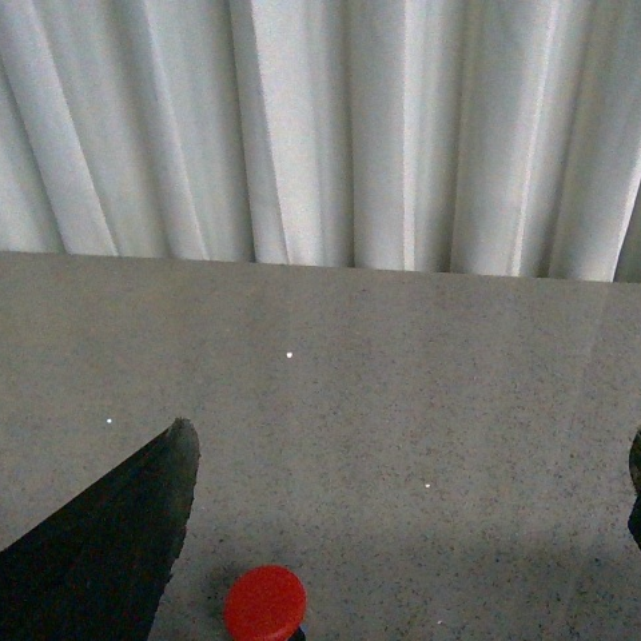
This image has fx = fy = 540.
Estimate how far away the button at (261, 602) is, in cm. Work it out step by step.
Actual size ≈ 3.8 cm
Edges: (225, 602), (306, 602)
Size in pixels = 306 - 225 = 81 px
Depth = focal length * actual size / size in pixels = 540 * 3.8 / 81 = 25.3 cm
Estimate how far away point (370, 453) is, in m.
0.426
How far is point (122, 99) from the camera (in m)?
0.617
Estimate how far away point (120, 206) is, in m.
0.692
